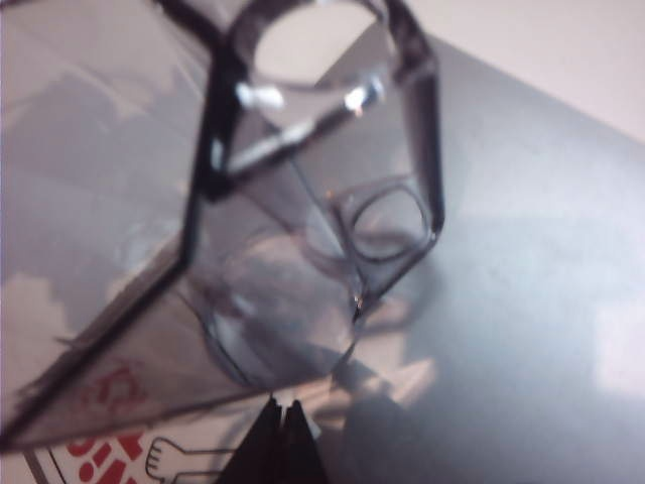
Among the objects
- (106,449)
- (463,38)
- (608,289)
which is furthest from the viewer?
(463,38)

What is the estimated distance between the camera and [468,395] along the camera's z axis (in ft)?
0.436

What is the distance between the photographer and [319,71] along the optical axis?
215 millimetres

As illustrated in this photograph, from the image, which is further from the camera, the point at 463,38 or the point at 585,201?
the point at 463,38

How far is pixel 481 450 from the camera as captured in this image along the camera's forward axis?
128mm

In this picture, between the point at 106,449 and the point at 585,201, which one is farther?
the point at 106,449

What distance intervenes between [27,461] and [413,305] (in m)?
0.161

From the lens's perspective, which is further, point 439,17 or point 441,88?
point 439,17

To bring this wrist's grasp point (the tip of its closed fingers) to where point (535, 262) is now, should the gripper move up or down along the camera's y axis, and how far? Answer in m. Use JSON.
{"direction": "up", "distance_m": 0.031}

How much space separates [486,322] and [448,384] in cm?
2.2

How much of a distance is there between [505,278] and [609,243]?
30 millimetres

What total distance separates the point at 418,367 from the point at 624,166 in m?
0.087

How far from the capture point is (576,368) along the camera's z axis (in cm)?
12.6

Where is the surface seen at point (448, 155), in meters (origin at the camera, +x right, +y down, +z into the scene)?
(0.042, -0.029, 0.158)

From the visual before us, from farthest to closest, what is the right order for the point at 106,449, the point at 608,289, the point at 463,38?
1. the point at 463,38
2. the point at 106,449
3. the point at 608,289

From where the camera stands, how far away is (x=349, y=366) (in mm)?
147

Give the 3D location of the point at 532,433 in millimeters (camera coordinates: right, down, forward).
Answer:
(55, 52, 125)

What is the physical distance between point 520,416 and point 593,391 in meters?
0.020

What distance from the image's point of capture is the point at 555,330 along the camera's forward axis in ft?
0.429

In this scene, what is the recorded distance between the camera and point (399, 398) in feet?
0.455

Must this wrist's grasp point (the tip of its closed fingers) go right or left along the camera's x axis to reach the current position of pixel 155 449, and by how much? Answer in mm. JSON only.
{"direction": "left", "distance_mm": 51}

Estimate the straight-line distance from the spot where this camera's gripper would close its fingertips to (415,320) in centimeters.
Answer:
6.2

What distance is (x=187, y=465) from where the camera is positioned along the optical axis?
0.155m

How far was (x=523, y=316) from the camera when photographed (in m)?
0.135

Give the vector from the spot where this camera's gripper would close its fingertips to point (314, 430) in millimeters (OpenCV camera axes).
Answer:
(5, 22, 49)

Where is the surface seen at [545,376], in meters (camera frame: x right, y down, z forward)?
(0.060, 0.038, 0.128)

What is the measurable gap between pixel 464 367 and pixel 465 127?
3.17 inches
